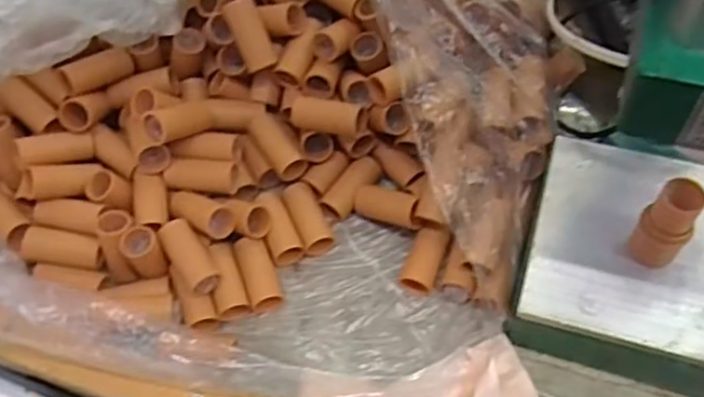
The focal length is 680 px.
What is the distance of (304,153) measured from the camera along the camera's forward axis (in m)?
0.44

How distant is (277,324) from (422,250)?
100mm

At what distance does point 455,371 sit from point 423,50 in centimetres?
19.1

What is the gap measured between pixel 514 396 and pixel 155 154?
26.2 centimetres

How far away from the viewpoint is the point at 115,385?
38.5 cm

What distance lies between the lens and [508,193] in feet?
1.32

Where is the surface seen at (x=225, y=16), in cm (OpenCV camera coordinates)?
(-8.1, -11.7, 43.5)

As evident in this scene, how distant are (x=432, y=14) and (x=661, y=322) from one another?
22.4 cm

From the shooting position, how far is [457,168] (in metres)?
0.40

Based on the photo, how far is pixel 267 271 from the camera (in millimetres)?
422

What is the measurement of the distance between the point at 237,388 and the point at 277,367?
0.081ft

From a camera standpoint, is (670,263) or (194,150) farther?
(194,150)

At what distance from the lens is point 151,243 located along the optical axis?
0.41 meters

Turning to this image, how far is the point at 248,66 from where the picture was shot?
439mm

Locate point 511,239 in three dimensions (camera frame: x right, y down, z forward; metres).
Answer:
(0.095, 0.025, 0.403)

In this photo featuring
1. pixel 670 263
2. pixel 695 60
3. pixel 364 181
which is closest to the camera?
pixel 695 60

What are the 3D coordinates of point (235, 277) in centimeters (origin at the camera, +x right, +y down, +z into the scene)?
(-7.3, 4.9, 42.0)

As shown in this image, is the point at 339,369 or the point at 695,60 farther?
the point at 339,369

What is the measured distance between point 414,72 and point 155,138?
164 millimetres

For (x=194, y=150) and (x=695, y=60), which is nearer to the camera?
(x=695, y=60)

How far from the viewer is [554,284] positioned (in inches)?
14.40

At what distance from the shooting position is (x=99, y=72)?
0.45 meters

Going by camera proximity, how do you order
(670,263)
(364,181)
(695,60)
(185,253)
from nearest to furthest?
(695,60) < (670,263) < (185,253) < (364,181)
